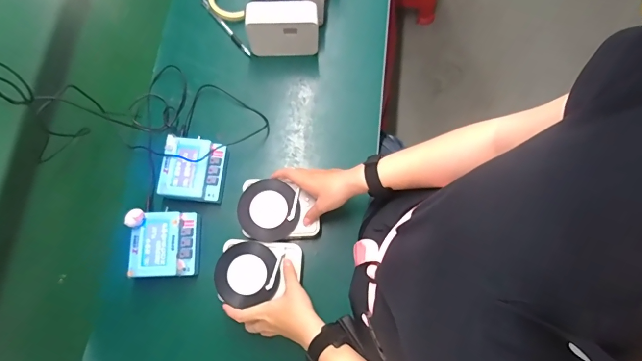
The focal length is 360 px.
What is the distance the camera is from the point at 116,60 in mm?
794

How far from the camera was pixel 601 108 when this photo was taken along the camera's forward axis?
0.222 metres

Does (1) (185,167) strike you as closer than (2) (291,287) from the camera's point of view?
No

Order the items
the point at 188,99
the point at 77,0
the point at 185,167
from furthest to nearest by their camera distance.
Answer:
1. the point at 77,0
2. the point at 188,99
3. the point at 185,167

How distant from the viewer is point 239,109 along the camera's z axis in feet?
2.213

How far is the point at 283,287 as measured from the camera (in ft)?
1.776

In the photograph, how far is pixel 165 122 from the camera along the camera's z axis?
653 millimetres

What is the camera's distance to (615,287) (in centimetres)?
16.2

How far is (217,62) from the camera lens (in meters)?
0.695

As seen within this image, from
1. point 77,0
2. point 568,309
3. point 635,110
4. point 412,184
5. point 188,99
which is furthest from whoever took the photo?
point 77,0

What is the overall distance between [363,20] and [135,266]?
65.4 cm

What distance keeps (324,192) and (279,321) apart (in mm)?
195

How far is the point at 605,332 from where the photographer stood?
15.4cm

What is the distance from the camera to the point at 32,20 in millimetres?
753

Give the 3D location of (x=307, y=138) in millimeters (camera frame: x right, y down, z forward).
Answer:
(-25, -79, 668)

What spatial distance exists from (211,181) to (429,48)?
1.435 meters

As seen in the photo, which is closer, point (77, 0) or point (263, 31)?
point (263, 31)

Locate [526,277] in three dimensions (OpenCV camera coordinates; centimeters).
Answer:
(11.2, 5.3, 19.7)

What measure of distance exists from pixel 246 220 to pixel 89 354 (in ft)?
1.061

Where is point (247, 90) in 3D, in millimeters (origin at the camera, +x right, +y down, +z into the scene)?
(-141, -171, 685)

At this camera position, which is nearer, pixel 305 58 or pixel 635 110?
pixel 635 110

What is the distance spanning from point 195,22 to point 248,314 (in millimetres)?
559

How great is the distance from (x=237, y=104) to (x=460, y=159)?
42.6 cm
